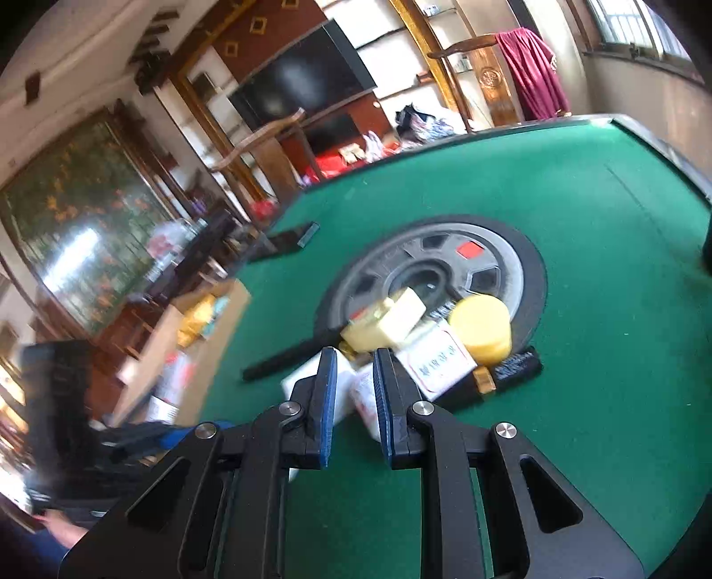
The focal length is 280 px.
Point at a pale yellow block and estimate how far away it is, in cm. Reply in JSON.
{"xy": [387, 321], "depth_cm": 17.5}
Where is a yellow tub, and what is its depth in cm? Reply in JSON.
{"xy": [481, 328], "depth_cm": 15.2}
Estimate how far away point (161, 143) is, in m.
2.55
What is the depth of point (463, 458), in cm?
5.7
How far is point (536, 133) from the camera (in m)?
0.36
